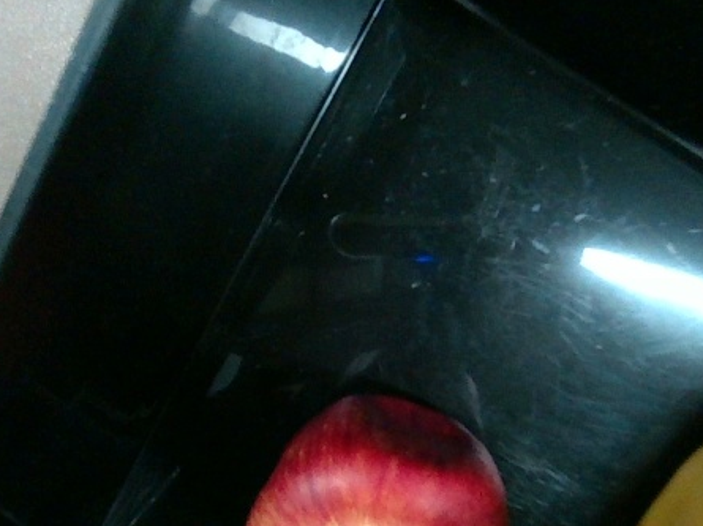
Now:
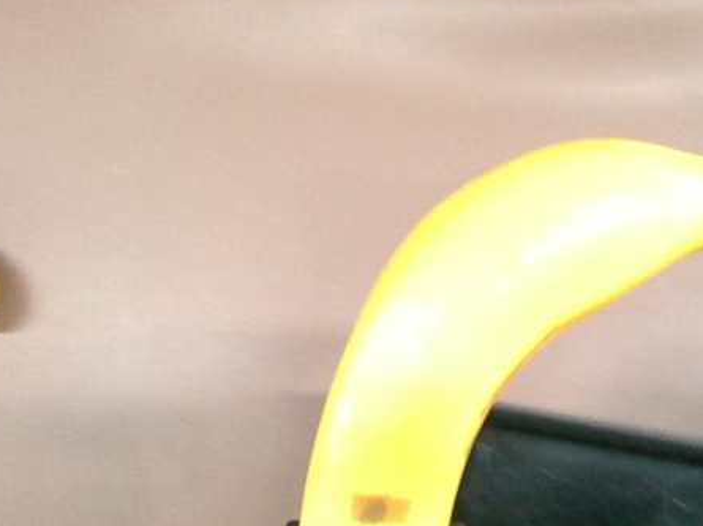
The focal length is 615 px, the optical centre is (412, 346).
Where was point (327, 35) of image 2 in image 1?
out of view
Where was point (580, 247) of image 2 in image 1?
out of view
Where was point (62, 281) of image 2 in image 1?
out of view
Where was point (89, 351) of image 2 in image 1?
out of view
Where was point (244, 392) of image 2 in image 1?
out of view
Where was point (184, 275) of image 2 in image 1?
out of view
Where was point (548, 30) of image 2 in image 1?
out of view
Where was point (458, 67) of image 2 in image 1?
out of view
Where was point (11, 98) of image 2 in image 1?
out of view
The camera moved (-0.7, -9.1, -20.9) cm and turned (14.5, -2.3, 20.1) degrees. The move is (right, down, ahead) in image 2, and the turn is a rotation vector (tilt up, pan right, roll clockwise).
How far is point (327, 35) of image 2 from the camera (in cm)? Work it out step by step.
In image 1: out of view, so can't triangulate
Depth ≈ 42.5 cm
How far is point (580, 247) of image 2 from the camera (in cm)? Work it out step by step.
In image 1: out of view, so can't triangulate
Depth ≈ 12.0 cm
